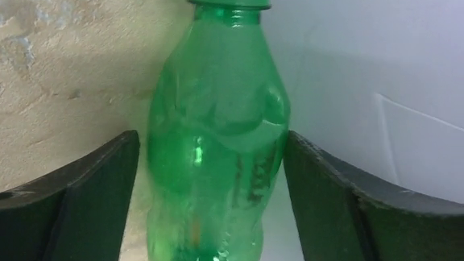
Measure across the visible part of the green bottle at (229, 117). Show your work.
Actual size ≈ 5.9 cm
Opposite edges: (149, 112), (288, 122)
Size in pixels = sqrt((288 - 149)^2 + (122 - 112)^2) = 139 px
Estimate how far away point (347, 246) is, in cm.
7.7
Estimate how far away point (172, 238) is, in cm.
13.8
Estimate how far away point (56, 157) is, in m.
0.140
